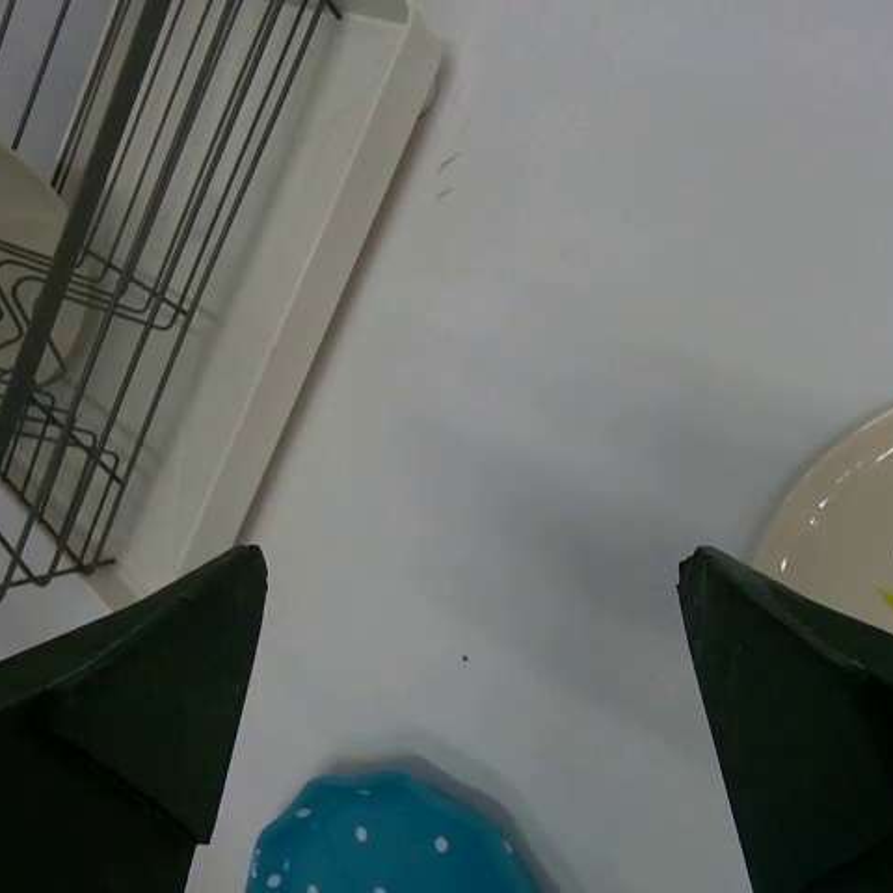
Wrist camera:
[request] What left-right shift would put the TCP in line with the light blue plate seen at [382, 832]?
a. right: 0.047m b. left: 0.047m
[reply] b.
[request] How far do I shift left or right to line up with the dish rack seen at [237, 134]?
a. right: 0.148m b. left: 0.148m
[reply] b.
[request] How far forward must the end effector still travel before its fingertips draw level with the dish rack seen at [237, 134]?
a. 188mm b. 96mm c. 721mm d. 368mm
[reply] d.
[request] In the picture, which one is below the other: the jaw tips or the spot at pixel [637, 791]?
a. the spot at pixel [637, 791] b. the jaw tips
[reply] a.
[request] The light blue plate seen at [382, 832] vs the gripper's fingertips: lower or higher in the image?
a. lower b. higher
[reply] a.
